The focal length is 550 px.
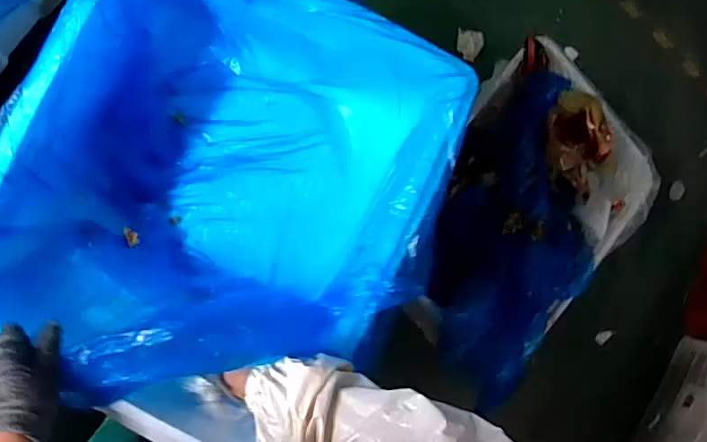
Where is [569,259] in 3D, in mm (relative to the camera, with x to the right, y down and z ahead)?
(415, 68, 981)

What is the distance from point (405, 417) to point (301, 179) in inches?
13.95

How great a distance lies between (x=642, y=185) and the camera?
1.02 meters

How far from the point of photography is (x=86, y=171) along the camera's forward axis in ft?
1.84

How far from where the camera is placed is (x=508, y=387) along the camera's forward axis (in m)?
1.00

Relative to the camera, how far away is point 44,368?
1.248ft

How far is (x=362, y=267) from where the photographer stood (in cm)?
47.7

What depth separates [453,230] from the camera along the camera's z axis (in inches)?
40.91

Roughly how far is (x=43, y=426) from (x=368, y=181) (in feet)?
1.43

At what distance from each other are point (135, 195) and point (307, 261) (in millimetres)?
215

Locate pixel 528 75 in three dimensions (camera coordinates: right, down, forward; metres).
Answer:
(0.358, -0.276, 1.023)

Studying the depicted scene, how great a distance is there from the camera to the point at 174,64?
23.53 inches

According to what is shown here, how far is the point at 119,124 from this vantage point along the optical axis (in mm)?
594

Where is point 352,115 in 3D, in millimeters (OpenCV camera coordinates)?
(2, -124, 649)

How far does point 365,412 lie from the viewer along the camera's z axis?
0.37m
